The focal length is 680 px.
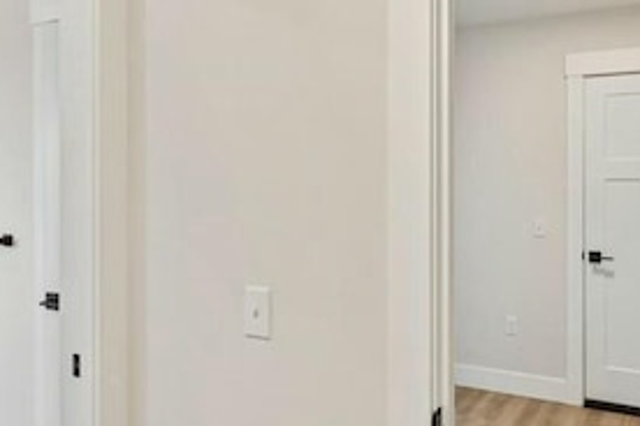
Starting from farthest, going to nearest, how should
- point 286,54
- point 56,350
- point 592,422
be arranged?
1. point 592,422
2. point 56,350
3. point 286,54

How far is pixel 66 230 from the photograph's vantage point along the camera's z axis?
5.55 feet

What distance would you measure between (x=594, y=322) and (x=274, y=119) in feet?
10.9

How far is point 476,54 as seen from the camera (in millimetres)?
4504

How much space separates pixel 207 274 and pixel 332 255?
13.3 inches

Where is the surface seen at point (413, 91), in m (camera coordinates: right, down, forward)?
(0.18, -0.24, 1.31)

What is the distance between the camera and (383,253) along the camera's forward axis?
1.37 metres

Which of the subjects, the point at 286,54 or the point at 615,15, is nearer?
the point at 286,54

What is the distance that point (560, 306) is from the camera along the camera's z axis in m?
4.30

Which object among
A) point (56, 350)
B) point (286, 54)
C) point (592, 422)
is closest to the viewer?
point (286, 54)

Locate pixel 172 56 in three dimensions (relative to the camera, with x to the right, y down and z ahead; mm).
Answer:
(-354, -378, 1633)

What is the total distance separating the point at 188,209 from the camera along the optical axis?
1626mm

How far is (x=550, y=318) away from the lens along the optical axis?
4342mm

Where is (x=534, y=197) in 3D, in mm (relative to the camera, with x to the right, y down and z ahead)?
(1371, -101, 4371)

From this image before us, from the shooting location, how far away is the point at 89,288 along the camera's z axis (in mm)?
1663

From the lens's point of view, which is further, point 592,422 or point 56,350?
point 592,422

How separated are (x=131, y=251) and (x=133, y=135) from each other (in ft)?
0.95

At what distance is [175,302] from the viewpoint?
5.43 ft

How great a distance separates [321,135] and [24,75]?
1859 mm

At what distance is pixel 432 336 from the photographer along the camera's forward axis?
4.32 feet

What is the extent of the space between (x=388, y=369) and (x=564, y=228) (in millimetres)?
3220

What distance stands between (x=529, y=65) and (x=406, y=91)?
3.29 meters
